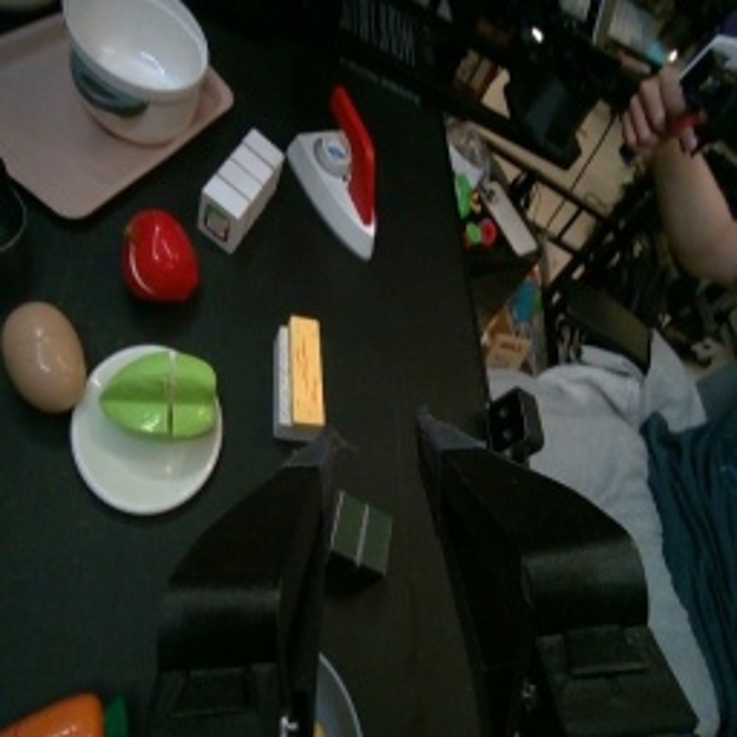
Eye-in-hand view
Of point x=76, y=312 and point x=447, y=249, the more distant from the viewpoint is point x=447, y=249.
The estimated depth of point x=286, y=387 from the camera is 36.3 centimetres.
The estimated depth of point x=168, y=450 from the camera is 32.1 centimetres.
